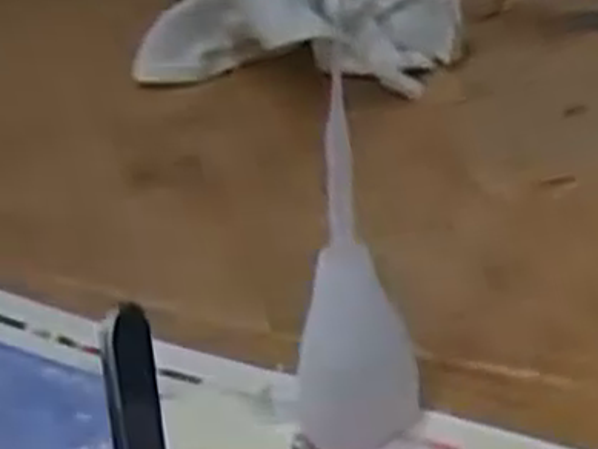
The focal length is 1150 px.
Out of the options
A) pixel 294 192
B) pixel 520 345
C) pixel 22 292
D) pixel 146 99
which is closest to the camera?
pixel 520 345

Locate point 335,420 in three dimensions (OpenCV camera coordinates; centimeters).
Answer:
(1.1, 5.6, 33.1)

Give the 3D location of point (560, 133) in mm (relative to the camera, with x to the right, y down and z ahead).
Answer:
(102, -36, 458)

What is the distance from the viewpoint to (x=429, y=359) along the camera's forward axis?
35.1 centimetres

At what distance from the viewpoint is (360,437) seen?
0.33 m

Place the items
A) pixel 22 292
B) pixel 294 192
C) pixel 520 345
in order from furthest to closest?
pixel 294 192 > pixel 22 292 > pixel 520 345

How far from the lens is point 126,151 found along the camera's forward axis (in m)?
0.46

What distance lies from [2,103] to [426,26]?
185 mm

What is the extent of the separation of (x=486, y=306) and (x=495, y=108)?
0.418 feet

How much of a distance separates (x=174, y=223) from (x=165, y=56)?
110 millimetres

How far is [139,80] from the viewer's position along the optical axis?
0.51 metres

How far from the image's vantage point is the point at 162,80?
50.6 centimetres

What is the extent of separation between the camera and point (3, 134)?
486 millimetres

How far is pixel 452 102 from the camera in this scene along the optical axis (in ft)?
1.56

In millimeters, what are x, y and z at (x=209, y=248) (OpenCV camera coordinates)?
(-31, 8, 406)

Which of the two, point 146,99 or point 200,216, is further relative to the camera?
point 146,99

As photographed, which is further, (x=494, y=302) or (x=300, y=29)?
(x=300, y=29)

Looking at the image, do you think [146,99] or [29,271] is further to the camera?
[146,99]

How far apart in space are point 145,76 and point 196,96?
2.4 cm

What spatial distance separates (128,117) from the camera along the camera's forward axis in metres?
0.48

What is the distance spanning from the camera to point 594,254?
15.46 inches

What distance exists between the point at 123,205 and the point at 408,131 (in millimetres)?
116

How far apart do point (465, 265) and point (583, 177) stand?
0.07m
